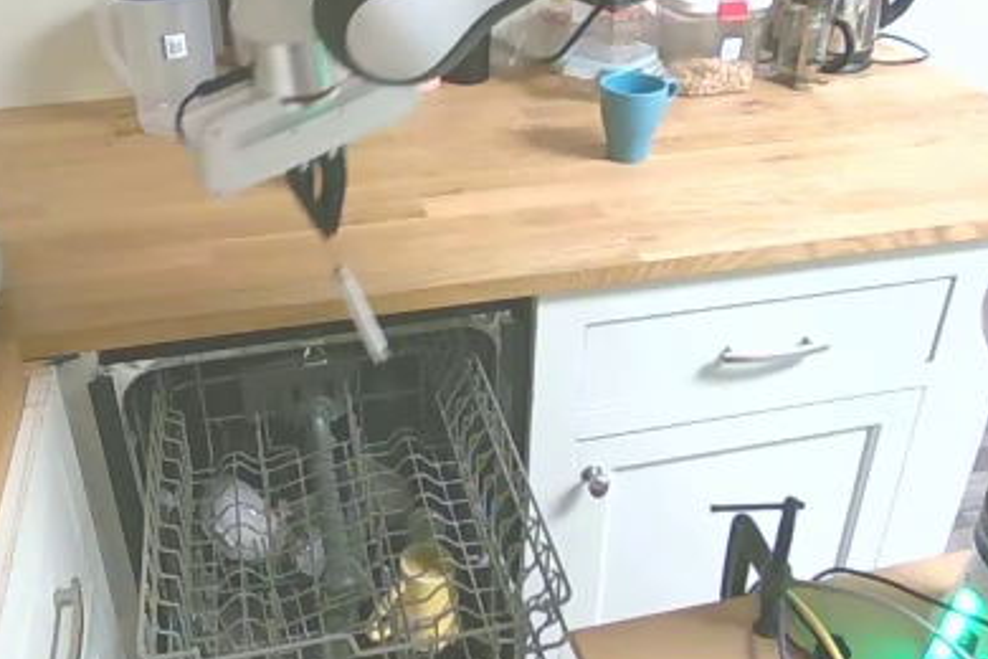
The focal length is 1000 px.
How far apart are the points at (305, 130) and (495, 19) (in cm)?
23.6
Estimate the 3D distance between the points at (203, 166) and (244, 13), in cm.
12.2
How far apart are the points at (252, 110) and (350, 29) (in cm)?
17.4
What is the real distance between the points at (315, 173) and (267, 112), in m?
0.090
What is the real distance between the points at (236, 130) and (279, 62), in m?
0.067
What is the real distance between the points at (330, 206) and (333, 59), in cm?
26.0
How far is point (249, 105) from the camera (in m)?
0.757
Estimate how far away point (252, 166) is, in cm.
78.8
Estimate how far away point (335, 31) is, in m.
0.612
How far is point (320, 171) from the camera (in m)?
0.841
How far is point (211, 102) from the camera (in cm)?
75.2
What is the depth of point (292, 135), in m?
0.794
